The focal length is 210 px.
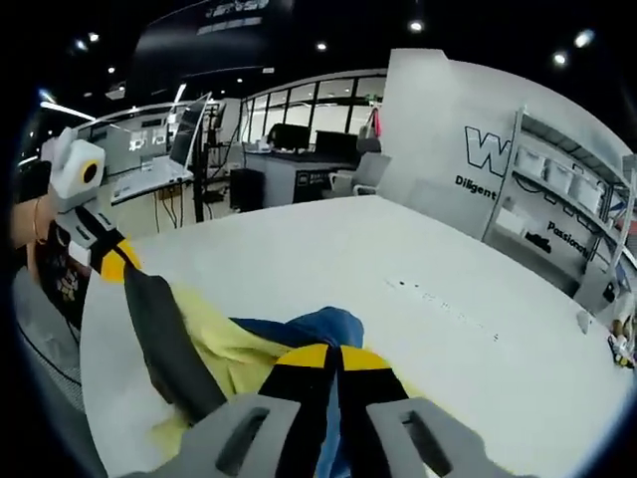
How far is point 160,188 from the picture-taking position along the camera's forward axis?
0.42 meters

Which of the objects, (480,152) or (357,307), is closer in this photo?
(357,307)

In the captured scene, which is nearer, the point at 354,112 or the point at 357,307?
the point at 357,307

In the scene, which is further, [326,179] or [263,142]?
[263,142]

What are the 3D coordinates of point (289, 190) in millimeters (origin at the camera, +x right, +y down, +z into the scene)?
(-418, -606, 2115)

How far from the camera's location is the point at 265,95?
14.567 ft

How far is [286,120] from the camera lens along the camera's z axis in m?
4.26

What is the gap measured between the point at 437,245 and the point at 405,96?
2.46 metres

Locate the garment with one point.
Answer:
[214, 344]

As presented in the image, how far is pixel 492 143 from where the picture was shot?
1.61m

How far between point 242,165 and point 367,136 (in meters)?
1.75

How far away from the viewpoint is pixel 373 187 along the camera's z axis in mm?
1959

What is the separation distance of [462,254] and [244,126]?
20.958ft

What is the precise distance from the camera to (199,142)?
1.842 feet

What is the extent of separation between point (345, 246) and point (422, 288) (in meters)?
0.20

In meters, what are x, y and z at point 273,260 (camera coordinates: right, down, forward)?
(-0.111, 0.023, 0.406)

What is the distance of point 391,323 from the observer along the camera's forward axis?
302 millimetres

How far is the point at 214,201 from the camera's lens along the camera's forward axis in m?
2.77
